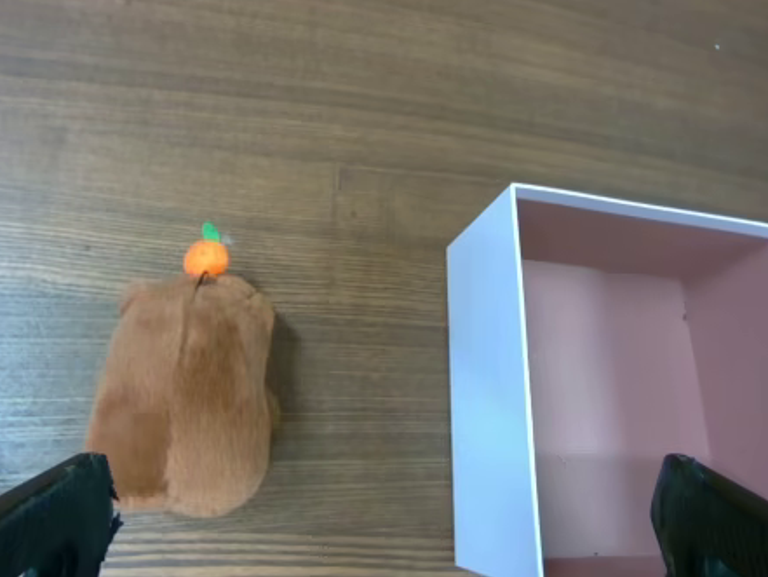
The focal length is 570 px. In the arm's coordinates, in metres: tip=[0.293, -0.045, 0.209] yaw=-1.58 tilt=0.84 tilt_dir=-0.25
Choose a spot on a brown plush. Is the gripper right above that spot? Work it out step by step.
Brown plush: pixel (185, 403)
Going straight down, the gripper lands at: (272, 485)
Offset right in the picture ≈ -0.042 m
Offset up in the picture ≈ 0.029 m
Picture right, in the arm's axes = (cos(yaw), sin(yaw)) = (cos(-1.58), sin(-1.58)) = (-0.009, -1.000)
Picture up, in the arm's axes = (-sin(yaw), cos(yaw)) = (1.000, -0.009)
Move = offset right × picture right + offset up × picture up = -0.042 × (-0.009, -1.000) + 0.029 × (1.000, -0.009) = (0.029, 0.042) m
Goal = tip + move = (0.293, -0.045) + (0.029, 0.042) = (0.322, -0.003) m
Distance to move = √(0.029² + 0.042²) = 0.051 m
Lined up (within 0.02 m)? 0.051 ≥ 0.02, so no
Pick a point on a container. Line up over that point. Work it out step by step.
Container: pixel (638, 352)
Going straight down, the gripper lands at: (272, 485)
Offset right in the picture ≈ 0.241 m
Offset up in the picture ≈ 0.087 m
Picture right, in the arm's axes = (cos(yaw), sin(yaw)) = (cos(-1.58), sin(-1.58)) = (-0.009, -1.000)
Picture up, in the arm's axes = (-sin(yaw), cos(yaw)) = (1.000, -0.009)
Move = offset right × picture right + offset up × picture up = 0.241 × (-0.009, -1.000) + 0.087 × (1.000, -0.009) = (0.085, -0.242) m
Goal = tip + move = (0.293, -0.045) + (0.085, -0.242) = (0.378, -0.287) m
Distance to move = √(0.085² + (-0.242)²) = 0.256 m
Lined up before moving (within 0.02 m)? 0.256 ≥ 0.02, so no
